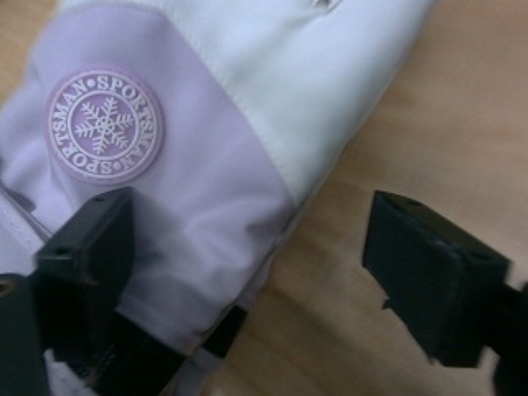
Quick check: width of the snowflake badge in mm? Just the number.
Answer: 34
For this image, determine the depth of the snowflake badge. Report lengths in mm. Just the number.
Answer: 103
